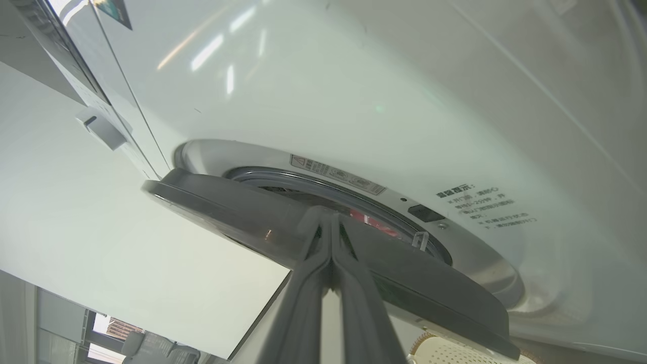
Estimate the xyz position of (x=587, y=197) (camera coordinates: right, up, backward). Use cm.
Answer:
(12.2, -0.7, -11.0)

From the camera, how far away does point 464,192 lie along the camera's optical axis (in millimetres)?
126

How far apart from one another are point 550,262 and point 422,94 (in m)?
0.153

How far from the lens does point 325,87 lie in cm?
10.7

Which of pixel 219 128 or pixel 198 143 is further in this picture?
pixel 198 143

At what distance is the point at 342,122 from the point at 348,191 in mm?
102

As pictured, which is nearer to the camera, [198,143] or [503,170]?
[503,170]

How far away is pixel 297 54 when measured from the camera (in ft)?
0.322

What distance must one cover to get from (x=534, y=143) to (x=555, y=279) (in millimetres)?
139

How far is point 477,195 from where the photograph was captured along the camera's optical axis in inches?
4.87

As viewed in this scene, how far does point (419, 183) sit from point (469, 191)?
0.079 feet

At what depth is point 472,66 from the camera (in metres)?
0.092

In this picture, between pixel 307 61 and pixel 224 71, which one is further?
pixel 224 71

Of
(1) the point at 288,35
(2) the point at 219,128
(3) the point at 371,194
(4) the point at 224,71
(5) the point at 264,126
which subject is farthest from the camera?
(3) the point at 371,194

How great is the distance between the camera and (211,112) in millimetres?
162

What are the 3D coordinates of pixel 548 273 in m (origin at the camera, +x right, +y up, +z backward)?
(0.158, -0.064, -0.169)

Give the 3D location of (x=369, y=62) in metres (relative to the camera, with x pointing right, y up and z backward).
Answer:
(0.017, 0.043, -0.089)

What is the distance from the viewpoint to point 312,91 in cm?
11.2

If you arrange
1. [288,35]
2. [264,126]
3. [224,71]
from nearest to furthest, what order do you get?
[288,35] → [224,71] → [264,126]

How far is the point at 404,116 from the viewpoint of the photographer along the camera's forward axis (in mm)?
102

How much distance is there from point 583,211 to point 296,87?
0.143 metres

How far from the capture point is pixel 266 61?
0.108m

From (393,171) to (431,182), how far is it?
0.020m
